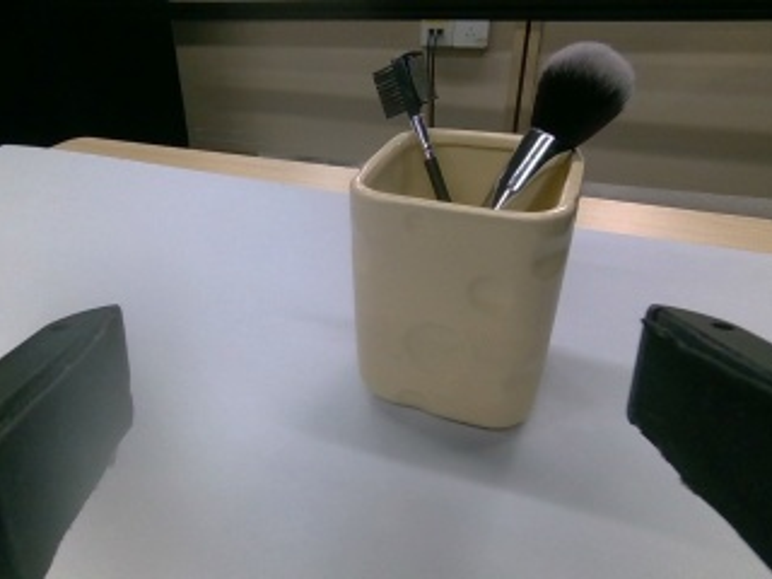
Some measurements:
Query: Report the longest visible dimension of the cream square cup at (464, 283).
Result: 12.7 cm
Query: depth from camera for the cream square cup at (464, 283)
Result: 18.9 cm
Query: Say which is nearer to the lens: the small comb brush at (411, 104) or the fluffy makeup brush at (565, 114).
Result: the fluffy makeup brush
